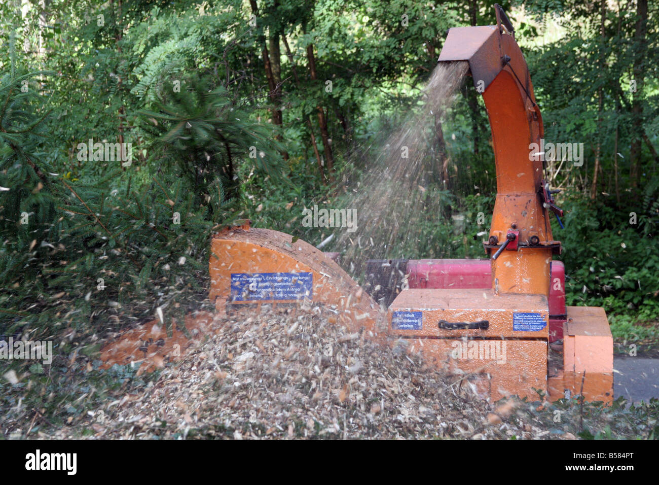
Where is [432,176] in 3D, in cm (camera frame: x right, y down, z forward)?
(192, -123, 1061)

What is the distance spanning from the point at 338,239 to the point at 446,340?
11.7ft

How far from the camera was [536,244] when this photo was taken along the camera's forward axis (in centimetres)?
436

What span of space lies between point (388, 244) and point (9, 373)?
512 cm

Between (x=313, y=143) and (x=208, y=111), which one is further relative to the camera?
(x=313, y=143)

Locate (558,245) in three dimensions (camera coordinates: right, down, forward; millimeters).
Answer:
(1786, 26, 4453)

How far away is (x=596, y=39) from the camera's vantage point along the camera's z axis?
8.41 meters

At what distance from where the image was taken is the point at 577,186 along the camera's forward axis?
9.77 meters

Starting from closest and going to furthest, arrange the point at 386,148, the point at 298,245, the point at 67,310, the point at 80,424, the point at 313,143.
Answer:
the point at 80,424, the point at 67,310, the point at 298,245, the point at 386,148, the point at 313,143

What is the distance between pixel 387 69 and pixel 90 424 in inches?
302

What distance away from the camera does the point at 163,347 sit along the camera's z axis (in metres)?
4.34

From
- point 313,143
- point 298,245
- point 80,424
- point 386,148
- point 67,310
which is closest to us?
point 80,424

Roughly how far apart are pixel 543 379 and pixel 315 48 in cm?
769

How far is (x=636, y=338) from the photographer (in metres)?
7.30

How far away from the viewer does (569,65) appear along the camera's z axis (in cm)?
838

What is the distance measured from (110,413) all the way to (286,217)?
5.35 m

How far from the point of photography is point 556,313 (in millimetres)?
4742

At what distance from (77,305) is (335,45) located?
5.85 metres

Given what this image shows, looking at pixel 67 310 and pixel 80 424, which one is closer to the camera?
pixel 80 424

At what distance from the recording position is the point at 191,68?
871 centimetres

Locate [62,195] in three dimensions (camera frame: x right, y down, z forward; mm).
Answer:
(-2037, -358, 4355)

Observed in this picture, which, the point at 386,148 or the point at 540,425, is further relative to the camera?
the point at 386,148

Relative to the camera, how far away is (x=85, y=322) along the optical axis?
4.31 meters
